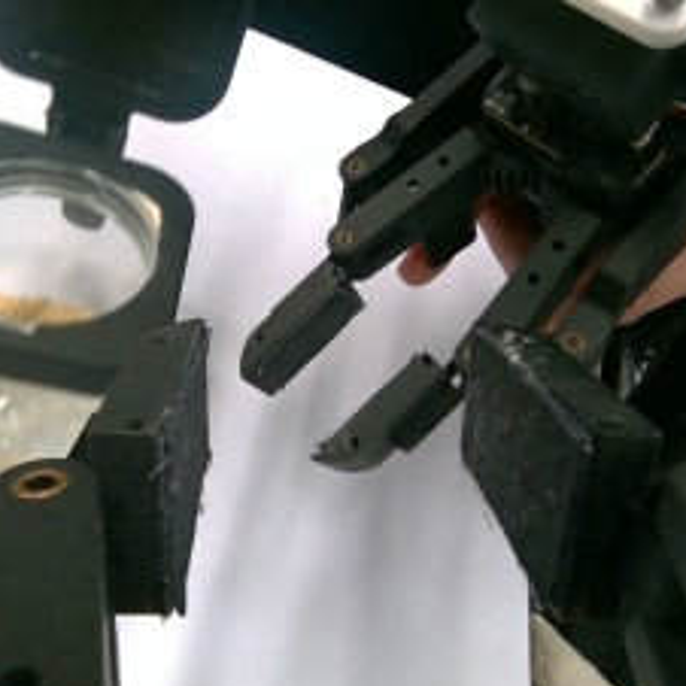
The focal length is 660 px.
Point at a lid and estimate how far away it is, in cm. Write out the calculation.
Pixel: (129, 53)
Edge pixels: (1, 60), (235, 60)
Span in pixels = 235 - 1 = 234 px
Real span ≈ 6.5 cm
Depth = focal length * real span / span in pixels = 660 * 6.5 / 234 = 18.3 cm
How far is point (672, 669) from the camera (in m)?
0.067
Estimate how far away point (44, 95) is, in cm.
31.6
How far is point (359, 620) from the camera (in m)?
0.226
